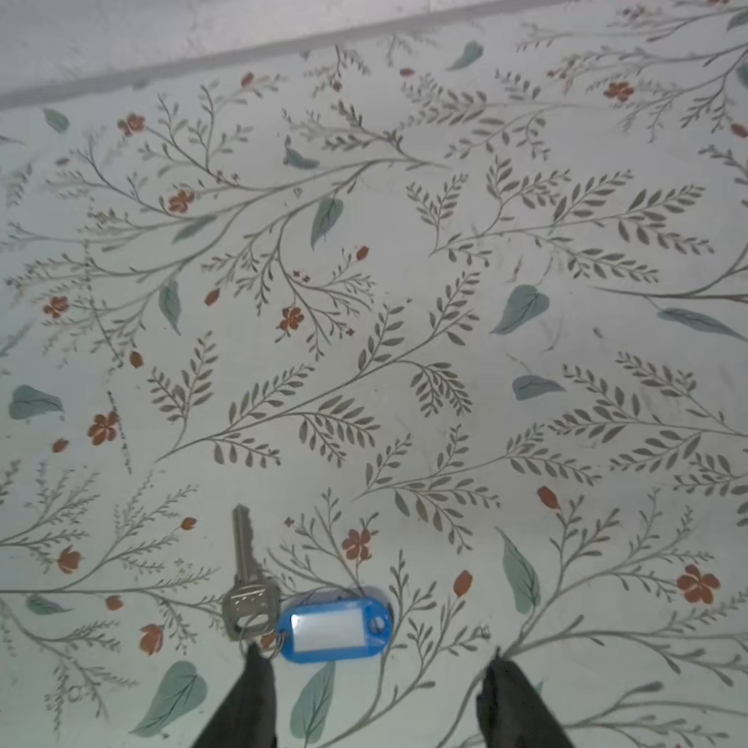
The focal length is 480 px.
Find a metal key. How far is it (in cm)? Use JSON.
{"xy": [246, 583], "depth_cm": 21.3}
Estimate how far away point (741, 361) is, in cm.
21.7
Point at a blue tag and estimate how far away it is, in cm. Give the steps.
Position in the image: (336, 628)
Endpoints: (282, 634), (393, 623)
Size in pixels = sqrt((393 - 282)^2 + (634 - 623)^2) = 112 px
Real size ≈ 4.7 cm
Distance = focal length * real size / size in pixels = 480 * 4.7 / 112 = 20.1 cm
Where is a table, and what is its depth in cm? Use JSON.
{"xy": [520, 351], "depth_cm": 23.2}
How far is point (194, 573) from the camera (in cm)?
21.7
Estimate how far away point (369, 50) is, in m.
0.308
